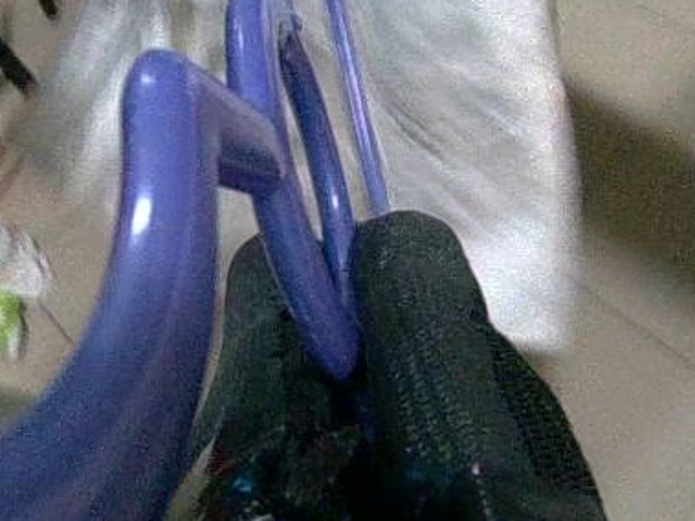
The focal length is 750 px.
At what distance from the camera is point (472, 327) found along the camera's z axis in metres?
0.070

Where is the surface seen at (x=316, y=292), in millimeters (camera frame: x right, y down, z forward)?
(-3, 3, 70)

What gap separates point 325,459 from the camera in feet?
0.206

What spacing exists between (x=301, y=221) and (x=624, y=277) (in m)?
1.006

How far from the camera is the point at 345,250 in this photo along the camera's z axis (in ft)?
0.268

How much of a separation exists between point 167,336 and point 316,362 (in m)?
0.018

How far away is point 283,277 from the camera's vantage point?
0.069 m

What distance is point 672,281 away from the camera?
3.285 ft

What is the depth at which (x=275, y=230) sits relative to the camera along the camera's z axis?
6.8 cm

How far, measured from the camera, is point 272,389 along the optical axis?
6.5 cm

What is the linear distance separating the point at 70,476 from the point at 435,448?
1.09 inches

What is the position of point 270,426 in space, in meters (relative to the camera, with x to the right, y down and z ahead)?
(-0.006, 0.013, 0.062)

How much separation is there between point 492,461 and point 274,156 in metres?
0.031

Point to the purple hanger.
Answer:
(255, 110)

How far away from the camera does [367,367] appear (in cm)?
7.1
